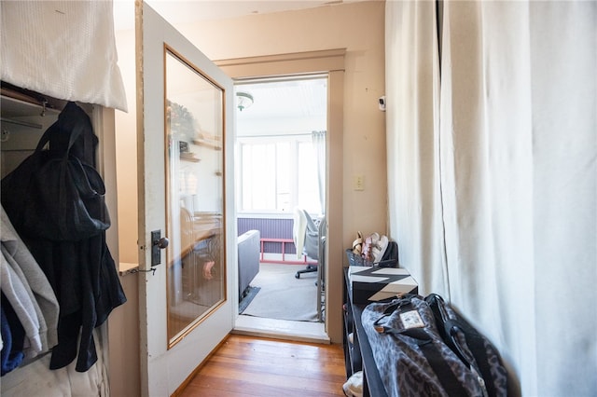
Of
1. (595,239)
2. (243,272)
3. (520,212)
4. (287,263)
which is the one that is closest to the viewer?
(595,239)

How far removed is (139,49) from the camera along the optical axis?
41.7 inches

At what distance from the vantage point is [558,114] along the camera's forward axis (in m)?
0.45

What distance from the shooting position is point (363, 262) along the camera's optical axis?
1.49 metres

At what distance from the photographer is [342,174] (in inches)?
68.4

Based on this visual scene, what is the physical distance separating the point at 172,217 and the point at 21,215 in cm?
61

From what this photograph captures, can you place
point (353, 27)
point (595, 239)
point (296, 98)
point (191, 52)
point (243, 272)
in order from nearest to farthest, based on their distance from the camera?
point (595, 239) → point (191, 52) → point (353, 27) → point (243, 272) → point (296, 98)

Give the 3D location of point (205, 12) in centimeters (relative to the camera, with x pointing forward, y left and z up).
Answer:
(175, 71, 142)

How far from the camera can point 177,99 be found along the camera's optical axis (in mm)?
1398

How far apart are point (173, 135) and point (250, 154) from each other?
116 inches

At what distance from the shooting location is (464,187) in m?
0.76

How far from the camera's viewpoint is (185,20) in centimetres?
184

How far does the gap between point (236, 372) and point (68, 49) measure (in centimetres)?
182

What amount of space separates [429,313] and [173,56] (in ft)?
5.65

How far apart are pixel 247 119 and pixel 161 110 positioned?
3052 mm

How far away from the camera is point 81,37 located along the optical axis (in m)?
0.88

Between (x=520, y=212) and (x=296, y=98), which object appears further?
(x=296, y=98)

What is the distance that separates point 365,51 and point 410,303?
169 centimetres

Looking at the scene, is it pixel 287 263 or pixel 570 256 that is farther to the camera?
pixel 287 263

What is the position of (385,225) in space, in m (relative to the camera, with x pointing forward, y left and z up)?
(1.72, -0.65, -0.21)

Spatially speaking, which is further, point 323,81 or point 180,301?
point 323,81

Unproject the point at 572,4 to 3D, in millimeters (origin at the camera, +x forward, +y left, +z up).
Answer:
(427, -509, 362)

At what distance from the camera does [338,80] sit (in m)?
1.70
